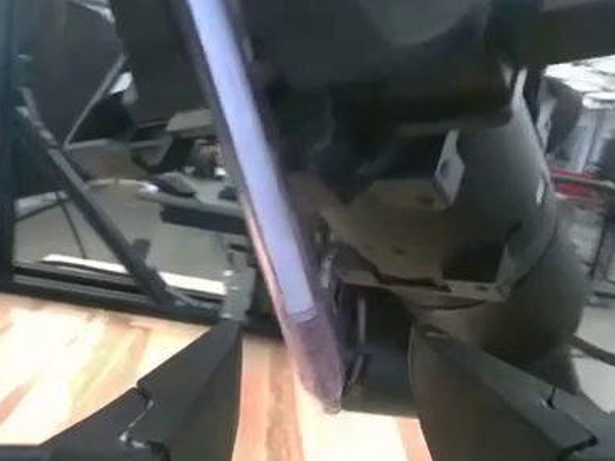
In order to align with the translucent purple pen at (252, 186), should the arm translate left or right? left
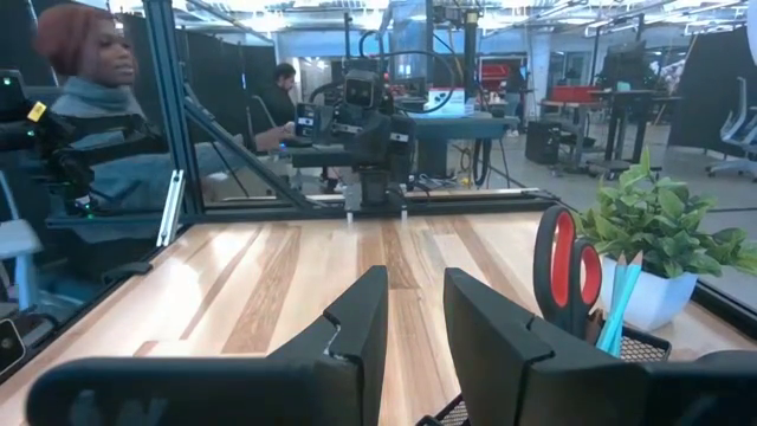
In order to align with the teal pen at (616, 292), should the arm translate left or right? right
